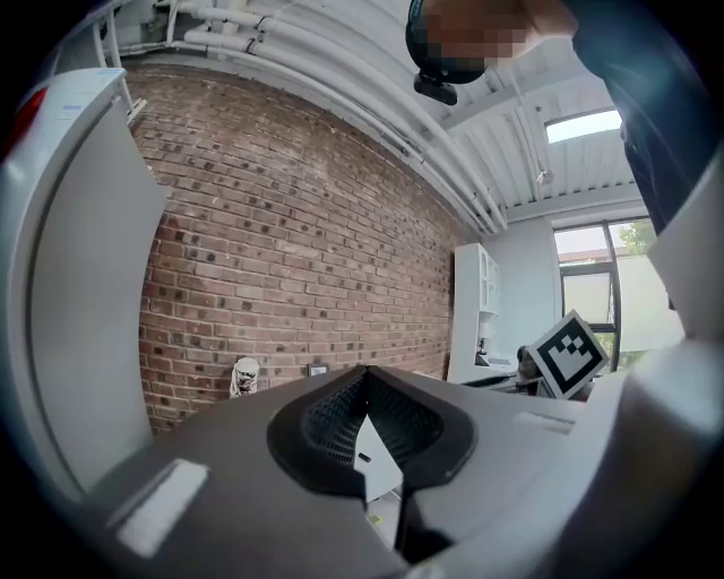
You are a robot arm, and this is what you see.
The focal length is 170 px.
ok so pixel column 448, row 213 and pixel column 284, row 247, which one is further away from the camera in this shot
Pixel column 448, row 213.
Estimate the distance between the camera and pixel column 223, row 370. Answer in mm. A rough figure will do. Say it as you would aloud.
Five hundred forty-three millimetres.
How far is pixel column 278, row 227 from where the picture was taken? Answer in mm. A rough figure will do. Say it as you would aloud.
Seven hundred ten millimetres.
